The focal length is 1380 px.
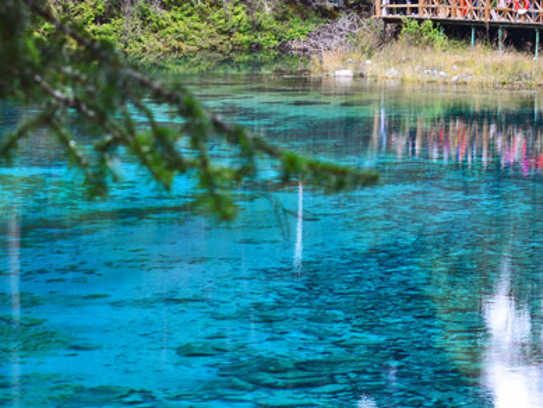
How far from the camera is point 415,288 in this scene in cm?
1501

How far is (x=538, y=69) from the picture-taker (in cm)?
3925

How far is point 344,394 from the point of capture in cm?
1142

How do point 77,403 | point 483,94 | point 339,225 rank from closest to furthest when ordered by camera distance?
point 77,403, point 339,225, point 483,94

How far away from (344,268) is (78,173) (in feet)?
25.3

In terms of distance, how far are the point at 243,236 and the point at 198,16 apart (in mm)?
34261

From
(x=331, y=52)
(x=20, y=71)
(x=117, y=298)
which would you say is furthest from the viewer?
(x=331, y=52)

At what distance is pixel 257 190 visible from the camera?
21.2 metres

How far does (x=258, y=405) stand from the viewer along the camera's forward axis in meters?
11.1

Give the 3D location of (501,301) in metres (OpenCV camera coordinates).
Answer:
(2.43, 1.02, 14.56)

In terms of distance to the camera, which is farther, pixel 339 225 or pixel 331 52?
pixel 331 52

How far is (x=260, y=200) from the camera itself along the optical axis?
2069cm

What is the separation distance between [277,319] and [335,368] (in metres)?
1.66

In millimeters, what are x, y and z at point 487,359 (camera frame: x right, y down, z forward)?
(1957, 1408, 12488)

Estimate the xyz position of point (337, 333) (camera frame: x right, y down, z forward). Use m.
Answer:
(0.63, 1.24, 13.23)

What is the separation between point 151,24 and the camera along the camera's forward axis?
166 feet

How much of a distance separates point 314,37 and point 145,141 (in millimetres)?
44928

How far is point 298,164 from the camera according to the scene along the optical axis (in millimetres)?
4589

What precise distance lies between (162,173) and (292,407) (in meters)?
6.60

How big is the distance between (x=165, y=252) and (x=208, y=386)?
5195 millimetres

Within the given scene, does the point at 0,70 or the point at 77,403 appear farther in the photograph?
the point at 77,403

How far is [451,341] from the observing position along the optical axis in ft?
42.8

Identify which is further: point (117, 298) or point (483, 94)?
point (483, 94)
